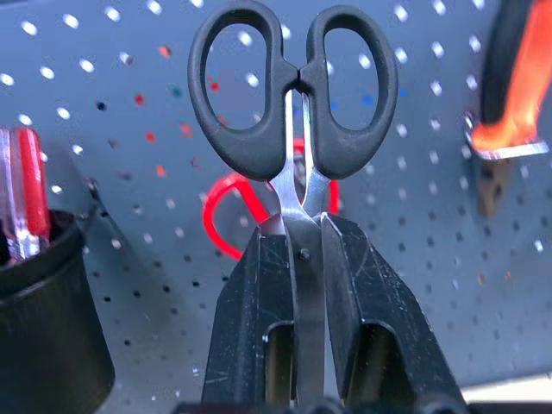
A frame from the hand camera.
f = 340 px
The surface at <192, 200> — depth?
roughly 24.1 centimeters
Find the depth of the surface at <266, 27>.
roughly 10.2 centimeters
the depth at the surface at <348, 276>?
roughly 7.2 centimeters
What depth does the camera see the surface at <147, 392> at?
roughly 31.7 centimeters
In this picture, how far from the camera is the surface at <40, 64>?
roughly 20.2 centimeters
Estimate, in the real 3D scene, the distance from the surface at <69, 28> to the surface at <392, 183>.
roughly 22.8 centimeters
